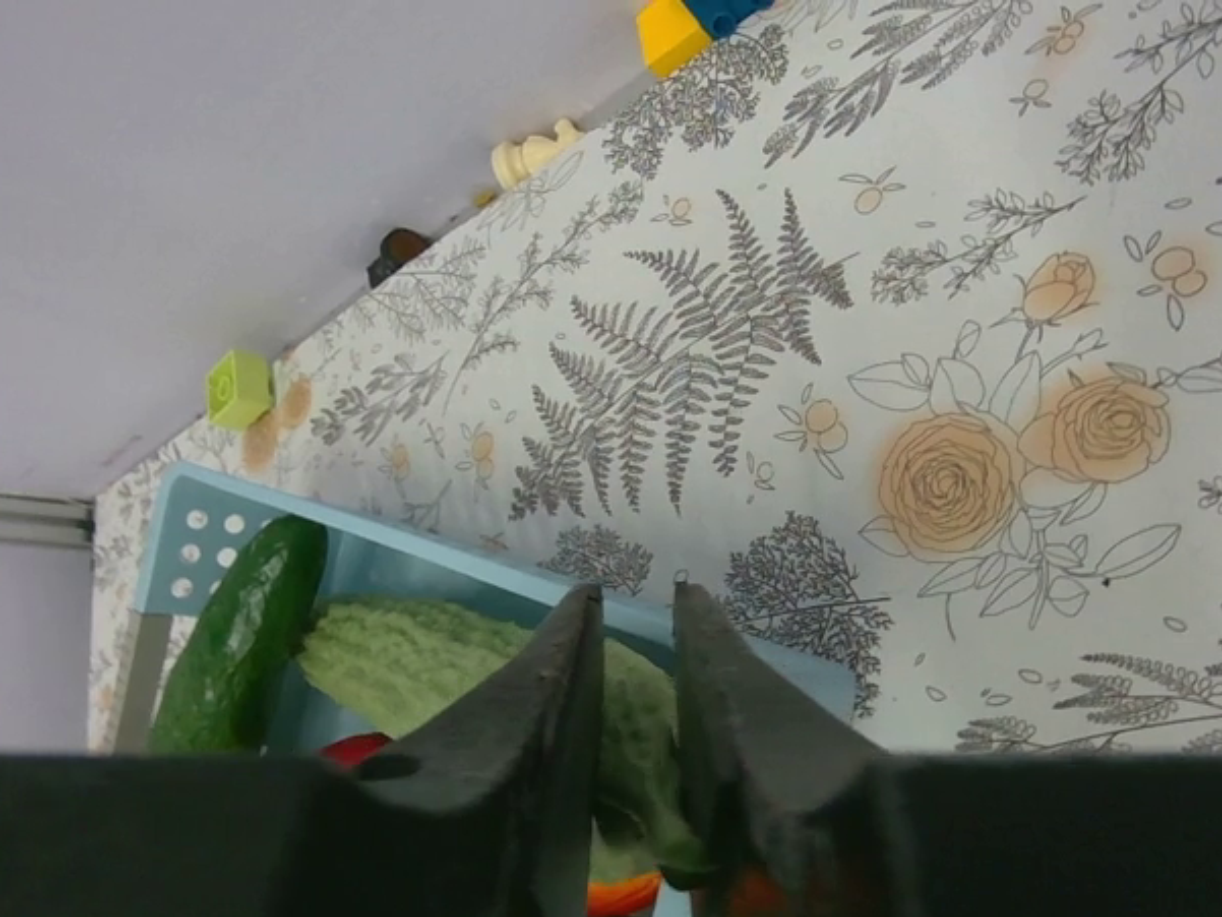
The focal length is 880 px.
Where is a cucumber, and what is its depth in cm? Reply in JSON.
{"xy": [214, 710], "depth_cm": 32.5}
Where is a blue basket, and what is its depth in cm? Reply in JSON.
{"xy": [226, 519], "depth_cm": 36.9}
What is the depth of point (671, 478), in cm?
29.8
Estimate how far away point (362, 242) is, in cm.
43.8
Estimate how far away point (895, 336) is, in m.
0.252
